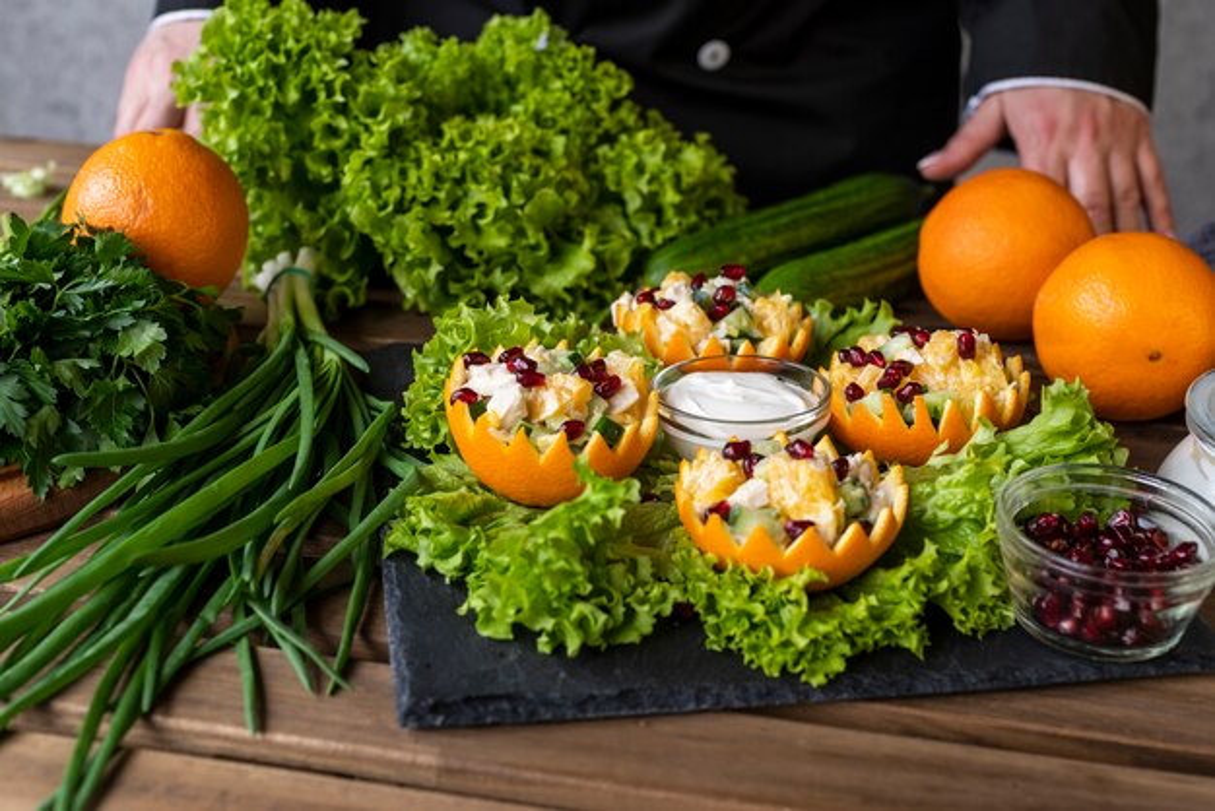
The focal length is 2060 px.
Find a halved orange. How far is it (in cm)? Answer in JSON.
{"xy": [806, 544], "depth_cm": 74.6}
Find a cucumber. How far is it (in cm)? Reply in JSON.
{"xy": [792, 227], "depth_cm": 108.2}
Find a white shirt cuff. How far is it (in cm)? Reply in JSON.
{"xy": [1049, 84], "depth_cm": 116.1}
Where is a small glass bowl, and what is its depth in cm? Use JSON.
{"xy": [732, 427], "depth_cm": 82.4}
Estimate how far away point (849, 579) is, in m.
0.772
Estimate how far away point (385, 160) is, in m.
1.004
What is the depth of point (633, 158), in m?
1.062
